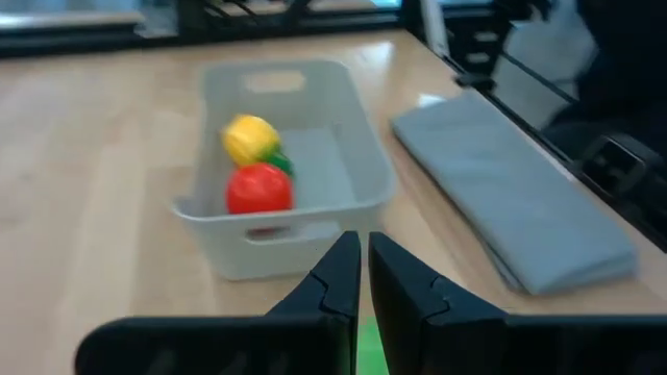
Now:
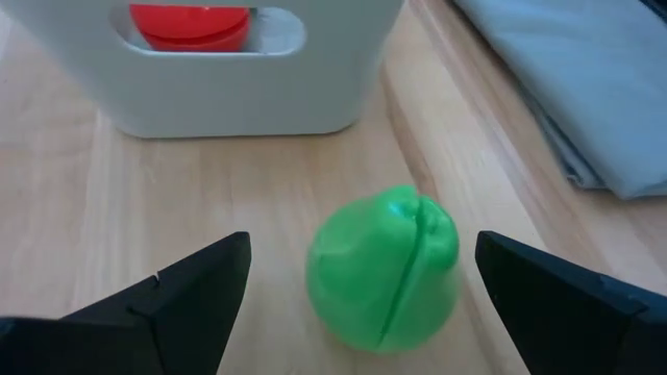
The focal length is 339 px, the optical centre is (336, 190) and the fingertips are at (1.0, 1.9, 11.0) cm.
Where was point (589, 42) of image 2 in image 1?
[509, 186]
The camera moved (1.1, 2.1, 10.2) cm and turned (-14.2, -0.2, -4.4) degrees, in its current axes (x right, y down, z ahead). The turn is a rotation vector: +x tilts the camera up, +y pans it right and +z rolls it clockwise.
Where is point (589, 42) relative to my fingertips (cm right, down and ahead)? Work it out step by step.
Match in image 1: (509, 186)
Lens distortion: small
Without the rotation = (509, 186) rotated by (14.2, 0.2, 4.4) degrees = (519, 114)
Disparity in y = 114 - 42 = 72 px
Pixels from centre = 114 - 190 = -76 px
Depth = (focal length * move down - pixels from centre * move ahead) / disparity = (339 * 2.1 - (-76) * 10.2) / 72 = (711.9 - (-775.2)) / 72 = 1487.1 / 72 = 20.7 cm
Right of the camera ≈ 15.7 cm
Down from the camera ≈ -9.2 cm
Offset = (right, down, depth) - fingertips = (15.7, -9.2, 20.7) - (1.0, 1.9, 11.0) = (14.7, -11.1, 9.7) cm
Between the fingers? no
